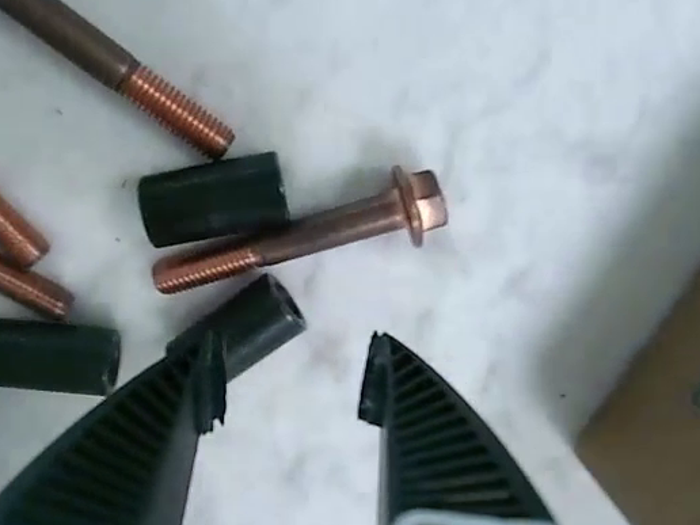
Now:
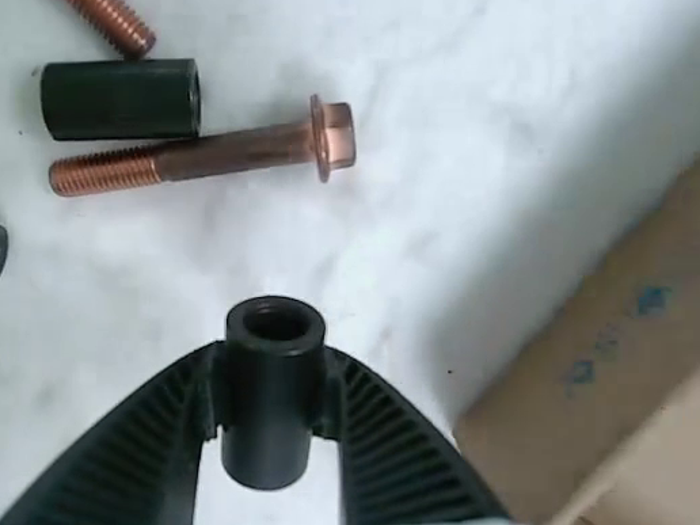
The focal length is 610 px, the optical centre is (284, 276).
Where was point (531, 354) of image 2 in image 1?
[643, 371]
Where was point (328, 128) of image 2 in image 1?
[419, 199]
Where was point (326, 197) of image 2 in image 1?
[417, 254]
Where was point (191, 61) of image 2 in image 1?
[274, 154]
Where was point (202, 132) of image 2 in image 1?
[291, 216]
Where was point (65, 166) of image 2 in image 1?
[167, 265]
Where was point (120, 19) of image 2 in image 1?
[201, 126]
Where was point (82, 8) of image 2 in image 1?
[163, 121]
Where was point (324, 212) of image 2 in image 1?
[416, 266]
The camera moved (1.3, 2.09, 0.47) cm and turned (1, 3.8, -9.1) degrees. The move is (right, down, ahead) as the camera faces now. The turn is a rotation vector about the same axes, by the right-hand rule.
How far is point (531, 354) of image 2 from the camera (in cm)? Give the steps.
Same point in image 1: (643, 371)
Lens distortion: small
Without the rotation = (643, 371) rotated by (-1, -3.8, 9.1) degrees = (572, 429)
Disparity in y = 429 - 354 = 75 px
Pixels from centre = 429 - 276 = 153 px
Depth = (focal length * move down - pixels from centre * move ahead) / disparity = (610 * 2.09 - 153 * 0.47) / 75 = (1274.9 - 71.91) / 75 = 1202.99 / 75 = 16.0 cm
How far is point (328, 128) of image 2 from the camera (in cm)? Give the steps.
Same point in image 1: (419, 199)
Lens distortion: small
Without the rotation = (419, 199) rotated by (-1, -3.8, 9.1) degrees = (387, 229)
Disparity in y = 229 - 128 = 101 px
Pixels from centre = 229 - 276 = -47 px
Depth = (focal length * move down - pixels from centre * move ahead) / disparity = (610 * 2.09 - (-47) * 0.47) / 101 = (1274.9 - (-22.09)) / 101 = 1296.99 / 101 = 12.8 cm
